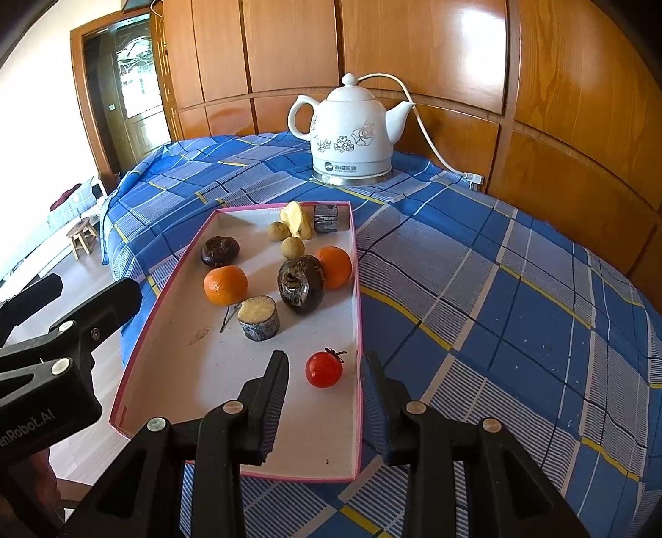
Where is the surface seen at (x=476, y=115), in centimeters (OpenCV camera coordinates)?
(30.5, -32.6, 41.3)

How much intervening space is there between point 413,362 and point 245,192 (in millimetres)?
378

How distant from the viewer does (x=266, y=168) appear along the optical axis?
517 mm

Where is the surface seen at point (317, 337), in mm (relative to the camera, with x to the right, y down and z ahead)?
(-12, 58, 216)

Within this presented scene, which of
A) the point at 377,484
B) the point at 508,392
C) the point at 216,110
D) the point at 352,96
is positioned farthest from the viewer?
the point at 216,110

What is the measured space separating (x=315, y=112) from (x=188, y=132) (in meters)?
1.20

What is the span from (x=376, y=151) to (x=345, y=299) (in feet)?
0.99

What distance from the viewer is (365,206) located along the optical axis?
39.1 centimetres

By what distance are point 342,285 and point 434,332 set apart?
0.329 feet

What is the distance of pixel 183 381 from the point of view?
0.17m

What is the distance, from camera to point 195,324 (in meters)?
0.21

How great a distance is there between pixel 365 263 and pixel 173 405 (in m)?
0.24

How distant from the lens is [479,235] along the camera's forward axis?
0.35m

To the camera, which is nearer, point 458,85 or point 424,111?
point 458,85

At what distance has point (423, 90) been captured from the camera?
1.474 ft

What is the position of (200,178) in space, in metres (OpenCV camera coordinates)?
(-0.295, -0.211, 0.517)

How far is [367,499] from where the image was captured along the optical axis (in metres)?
0.12

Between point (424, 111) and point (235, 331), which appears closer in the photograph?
point (235, 331)

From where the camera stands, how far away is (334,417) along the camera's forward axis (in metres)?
0.16

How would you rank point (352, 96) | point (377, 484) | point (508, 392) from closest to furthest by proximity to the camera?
1. point (377, 484)
2. point (508, 392)
3. point (352, 96)

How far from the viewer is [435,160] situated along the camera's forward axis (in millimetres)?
538

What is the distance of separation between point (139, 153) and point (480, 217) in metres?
4.56

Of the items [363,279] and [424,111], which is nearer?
[363,279]
